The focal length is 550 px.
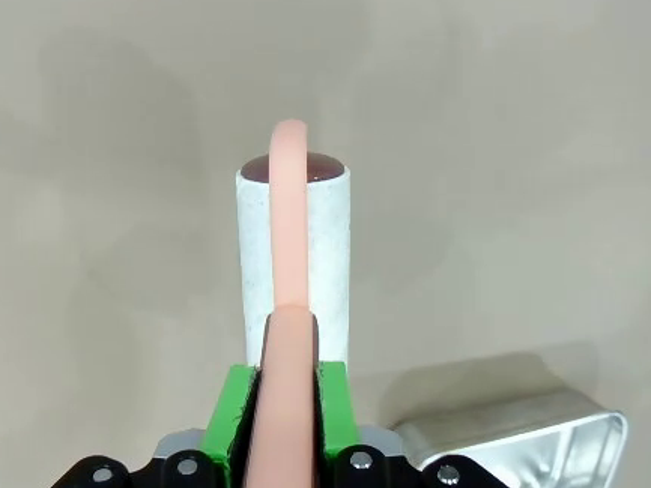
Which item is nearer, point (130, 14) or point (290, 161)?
point (290, 161)

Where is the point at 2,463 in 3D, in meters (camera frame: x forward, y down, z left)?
(0.284, 0.140, 0.202)

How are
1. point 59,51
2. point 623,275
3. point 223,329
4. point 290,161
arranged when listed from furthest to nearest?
point 623,275 → point 223,329 → point 59,51 → point 290,161

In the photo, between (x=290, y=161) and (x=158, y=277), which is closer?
(x=290, y=161)

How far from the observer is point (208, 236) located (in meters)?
0.284

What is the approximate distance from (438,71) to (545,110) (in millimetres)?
79

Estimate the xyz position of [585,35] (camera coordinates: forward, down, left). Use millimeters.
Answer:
(314, -136, -173)

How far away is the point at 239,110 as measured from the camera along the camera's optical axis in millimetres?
272

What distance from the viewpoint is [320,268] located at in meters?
0.191

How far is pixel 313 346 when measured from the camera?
0.155m

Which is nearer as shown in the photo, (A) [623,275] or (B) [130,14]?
(B) [130,14]

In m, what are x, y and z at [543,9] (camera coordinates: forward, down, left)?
(0.302, -0.145, -0.138)

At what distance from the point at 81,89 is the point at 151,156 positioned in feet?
0.166

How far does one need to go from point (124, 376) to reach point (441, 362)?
0.645 ft

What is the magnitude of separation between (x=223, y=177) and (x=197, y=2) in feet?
0.304

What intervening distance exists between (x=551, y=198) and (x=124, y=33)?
0.272m

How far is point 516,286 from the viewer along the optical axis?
34.4cm

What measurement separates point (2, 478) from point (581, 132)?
0.439 meters

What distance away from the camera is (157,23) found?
250mm

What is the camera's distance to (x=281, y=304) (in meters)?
0.174

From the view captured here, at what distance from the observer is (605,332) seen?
1.246 feet

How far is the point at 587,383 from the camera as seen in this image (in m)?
0.390

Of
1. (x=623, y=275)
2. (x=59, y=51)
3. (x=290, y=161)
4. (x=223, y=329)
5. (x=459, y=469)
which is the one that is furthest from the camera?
(x=623, y=275)
